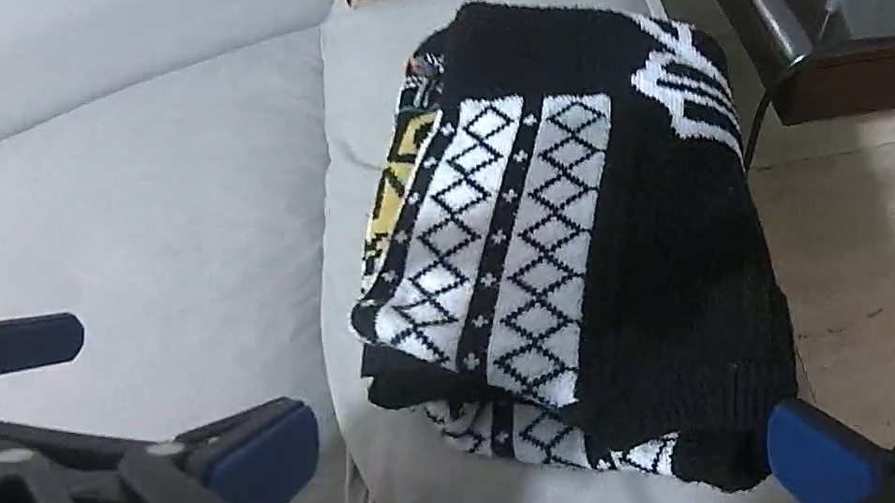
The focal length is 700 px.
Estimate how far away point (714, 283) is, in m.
0.341
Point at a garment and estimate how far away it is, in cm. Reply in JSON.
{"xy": [571, 288], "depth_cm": 34.0}
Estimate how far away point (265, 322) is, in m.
0.511
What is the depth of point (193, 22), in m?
0.661
